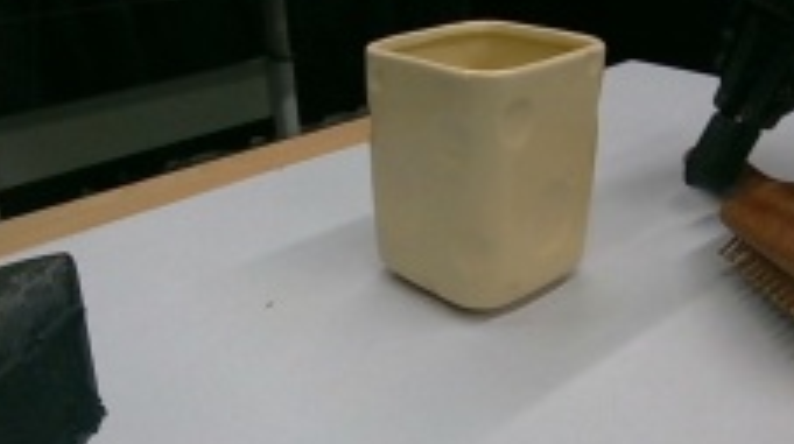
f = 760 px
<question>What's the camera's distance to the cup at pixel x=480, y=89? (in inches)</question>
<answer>About 11.3 inches</answer>
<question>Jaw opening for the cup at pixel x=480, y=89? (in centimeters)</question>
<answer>About 9.8 centimeters</answer>
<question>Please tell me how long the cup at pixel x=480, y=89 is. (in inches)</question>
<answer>About 5.5 inches</answer>
